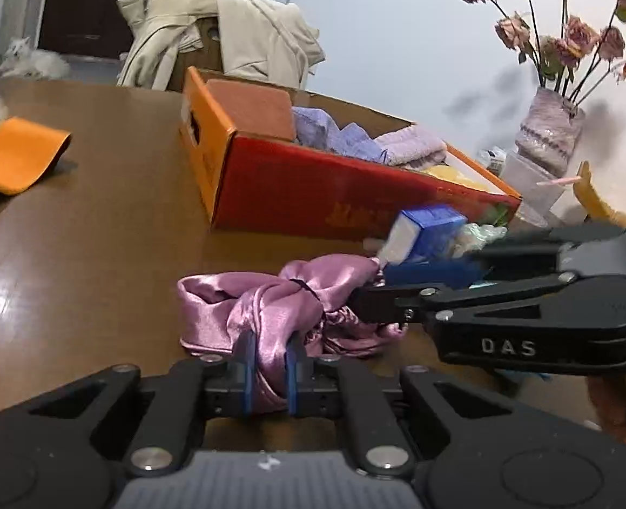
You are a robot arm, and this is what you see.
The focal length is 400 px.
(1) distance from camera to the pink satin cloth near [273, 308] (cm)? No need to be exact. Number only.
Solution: 16
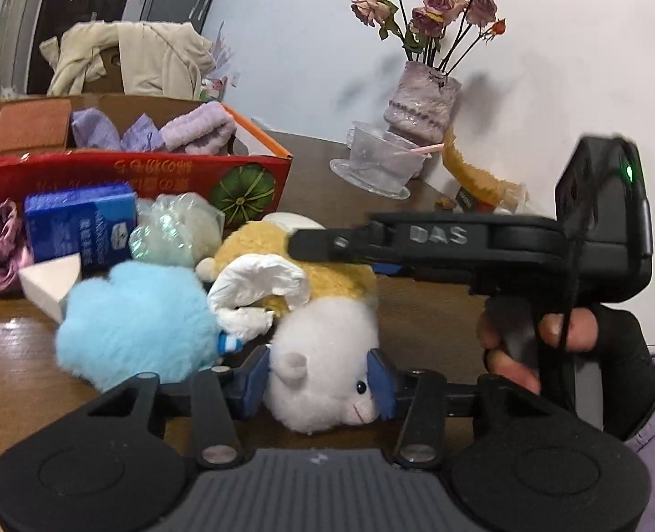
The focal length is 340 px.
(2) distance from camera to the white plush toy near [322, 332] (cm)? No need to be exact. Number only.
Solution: 16
